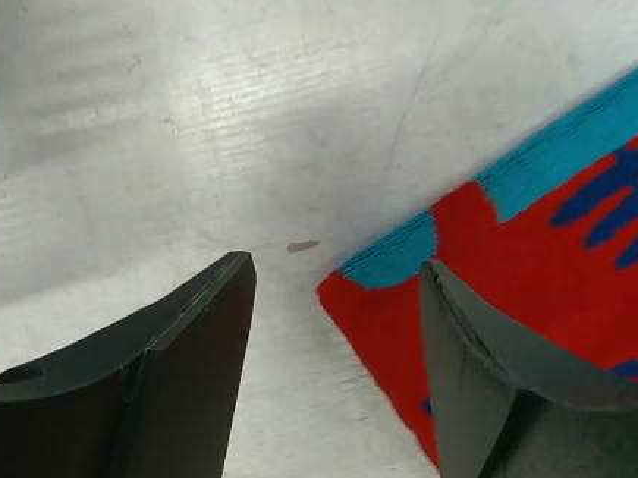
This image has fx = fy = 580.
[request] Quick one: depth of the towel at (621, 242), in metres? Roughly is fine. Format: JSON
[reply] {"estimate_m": 0.23}
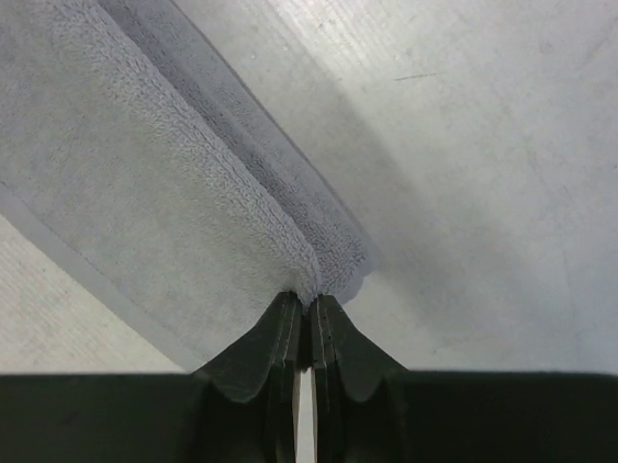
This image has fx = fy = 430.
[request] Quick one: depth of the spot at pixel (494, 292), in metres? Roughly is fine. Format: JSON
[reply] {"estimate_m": 0.23}
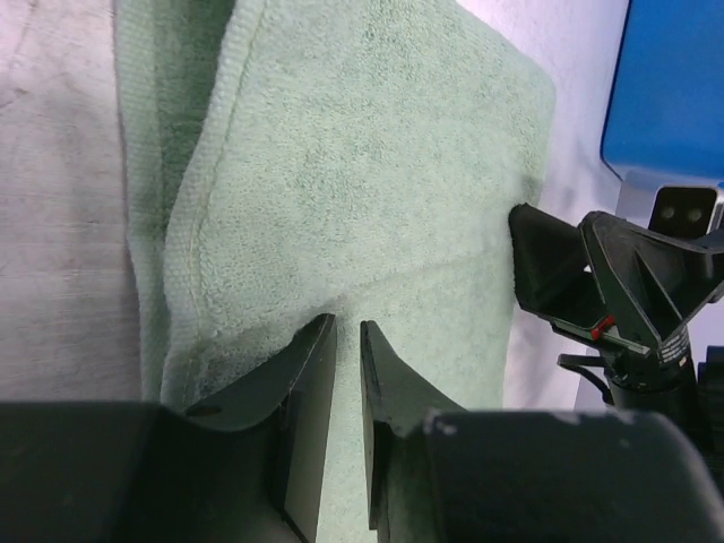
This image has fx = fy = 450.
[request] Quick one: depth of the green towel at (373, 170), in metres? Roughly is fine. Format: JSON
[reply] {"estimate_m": 0.16}
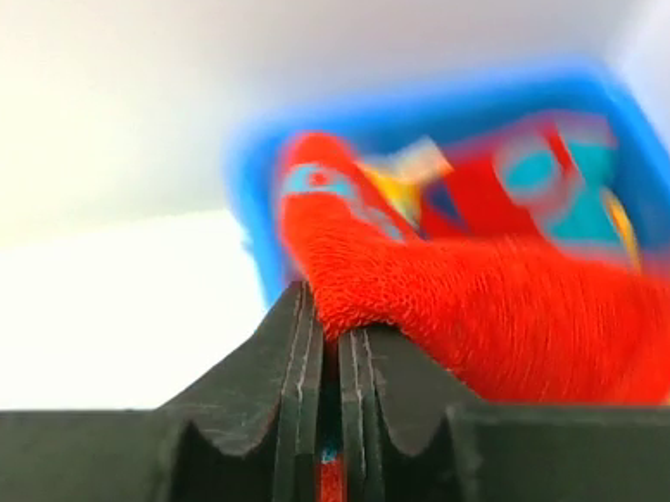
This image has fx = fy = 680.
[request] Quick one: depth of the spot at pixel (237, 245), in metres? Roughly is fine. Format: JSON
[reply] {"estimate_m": 0.59}
